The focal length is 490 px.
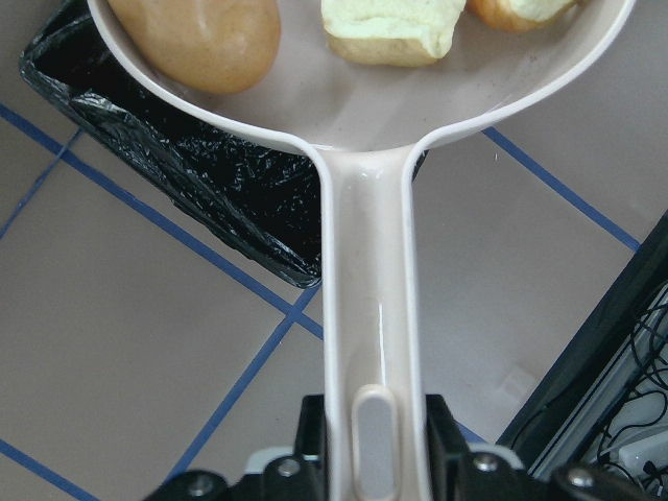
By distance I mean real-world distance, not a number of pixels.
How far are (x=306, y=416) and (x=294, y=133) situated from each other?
0.433 feet

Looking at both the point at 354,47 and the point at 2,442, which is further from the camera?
the point at 2,442

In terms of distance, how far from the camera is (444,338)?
1.462ft

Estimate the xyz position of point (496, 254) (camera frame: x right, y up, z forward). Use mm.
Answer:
(147, -3, 445)

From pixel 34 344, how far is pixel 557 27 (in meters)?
0.442

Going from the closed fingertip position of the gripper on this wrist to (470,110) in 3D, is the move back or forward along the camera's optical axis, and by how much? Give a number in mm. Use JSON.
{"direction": "forward", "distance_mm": 54}

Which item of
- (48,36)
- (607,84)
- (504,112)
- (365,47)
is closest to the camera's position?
(504,112)

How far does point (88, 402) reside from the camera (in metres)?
0.419

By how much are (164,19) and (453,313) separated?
33.9cm

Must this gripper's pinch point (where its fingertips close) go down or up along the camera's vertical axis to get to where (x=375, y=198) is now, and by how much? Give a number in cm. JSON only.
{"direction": "up", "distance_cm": 7.4}

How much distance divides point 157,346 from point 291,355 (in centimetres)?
11.7

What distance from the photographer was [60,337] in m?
0.412

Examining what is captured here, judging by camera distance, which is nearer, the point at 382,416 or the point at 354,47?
the point at 382,416

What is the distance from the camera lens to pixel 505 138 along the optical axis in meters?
0.437

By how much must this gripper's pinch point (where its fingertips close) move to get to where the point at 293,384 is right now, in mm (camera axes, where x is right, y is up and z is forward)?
(-50, -63, 276)

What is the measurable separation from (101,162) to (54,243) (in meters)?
0.079

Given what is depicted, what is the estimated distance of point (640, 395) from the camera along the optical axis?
1.149 metres

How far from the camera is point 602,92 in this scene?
44.3 cm

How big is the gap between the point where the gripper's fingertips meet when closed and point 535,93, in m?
0.125

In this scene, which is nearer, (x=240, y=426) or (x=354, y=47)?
(x=354, y=47)

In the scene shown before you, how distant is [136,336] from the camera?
418 millimetres

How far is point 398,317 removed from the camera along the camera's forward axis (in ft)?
0.468

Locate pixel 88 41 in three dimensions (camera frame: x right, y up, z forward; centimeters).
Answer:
(-16.0, 13.5, 31.2)

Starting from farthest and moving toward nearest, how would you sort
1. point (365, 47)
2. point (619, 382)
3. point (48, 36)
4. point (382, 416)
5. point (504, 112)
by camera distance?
point (619, 382) → point (48, 36) → point (365, 47) → point (504, 112) → point (382, 416)

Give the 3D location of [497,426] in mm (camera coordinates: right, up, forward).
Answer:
(152, -166, 457)

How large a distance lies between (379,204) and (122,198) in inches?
12.68

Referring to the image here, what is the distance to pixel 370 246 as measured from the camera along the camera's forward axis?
5.95 inches
